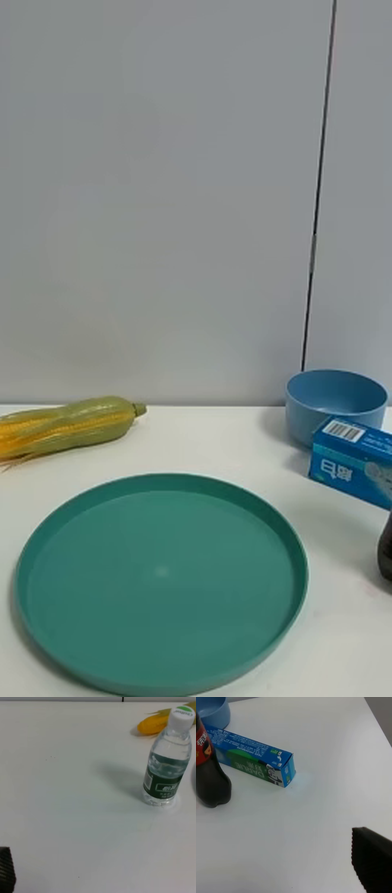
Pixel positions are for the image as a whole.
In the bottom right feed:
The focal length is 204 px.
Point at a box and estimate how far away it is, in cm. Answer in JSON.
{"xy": [252, 759], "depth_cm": 35.2}
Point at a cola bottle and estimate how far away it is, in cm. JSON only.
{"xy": [199, 758], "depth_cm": 28.0}
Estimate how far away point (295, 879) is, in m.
0.269
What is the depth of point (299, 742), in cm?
43.8
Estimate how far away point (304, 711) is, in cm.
50.7
